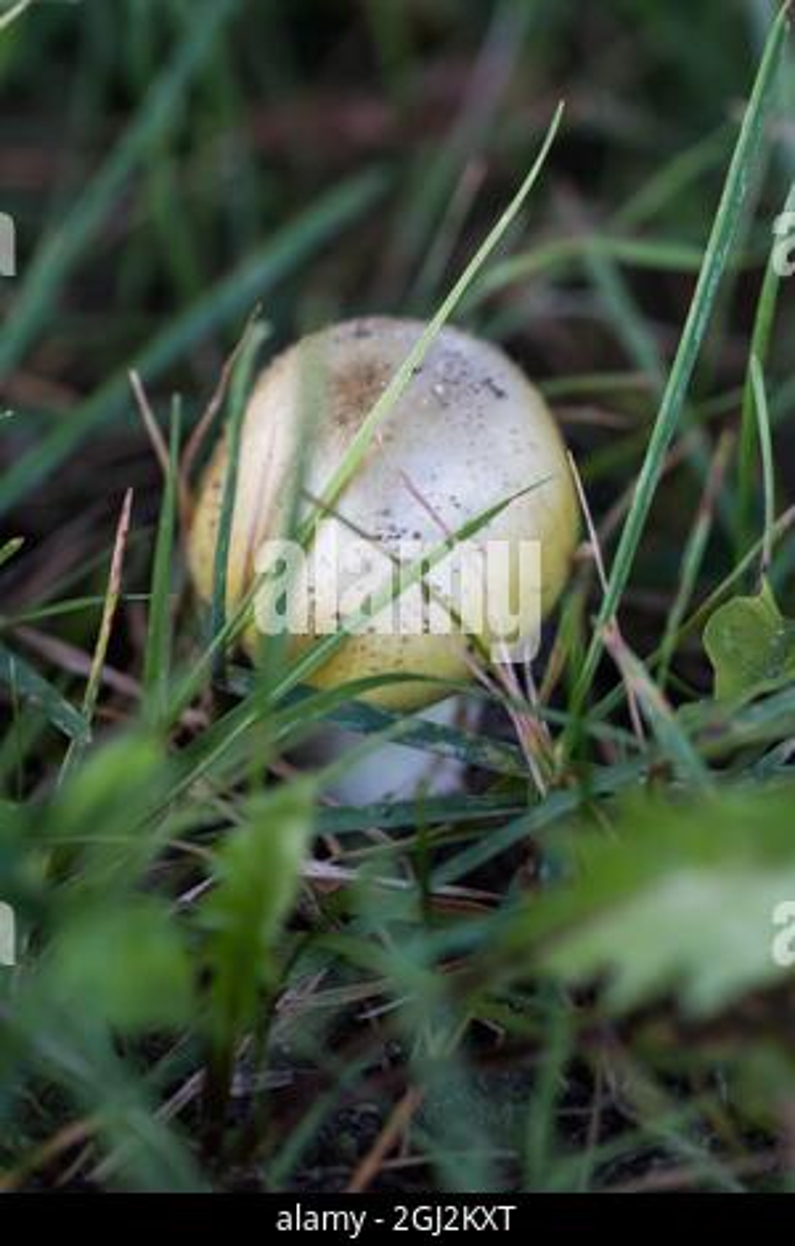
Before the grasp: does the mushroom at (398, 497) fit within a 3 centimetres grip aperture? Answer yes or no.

no

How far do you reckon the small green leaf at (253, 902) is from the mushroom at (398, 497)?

Just about 7.1 centimetres.

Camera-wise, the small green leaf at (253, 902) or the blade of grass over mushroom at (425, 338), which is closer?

The small green leaf, by the look of it.

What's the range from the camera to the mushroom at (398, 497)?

It's roughly 30.2 centimetres from the lens.

